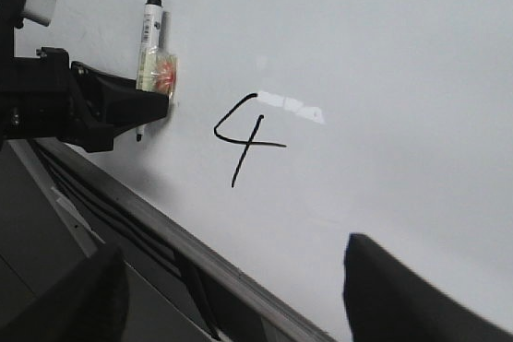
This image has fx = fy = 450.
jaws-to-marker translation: Left 71 mm, up 42 mm and forward 329 mm.
